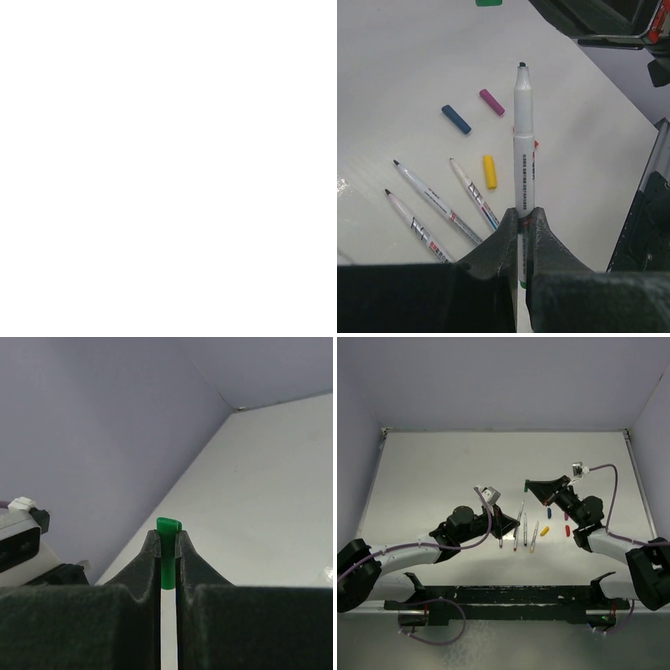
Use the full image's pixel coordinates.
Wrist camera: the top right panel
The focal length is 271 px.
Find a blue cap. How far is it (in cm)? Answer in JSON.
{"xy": [456, 119], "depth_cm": 32.9}
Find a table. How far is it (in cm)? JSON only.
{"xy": [379, 62], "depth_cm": 31.4}
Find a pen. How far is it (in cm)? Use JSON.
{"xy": [524, 132], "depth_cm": 11.9}
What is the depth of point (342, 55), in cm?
29.5
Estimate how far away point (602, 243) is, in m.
0.378
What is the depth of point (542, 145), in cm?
39.9
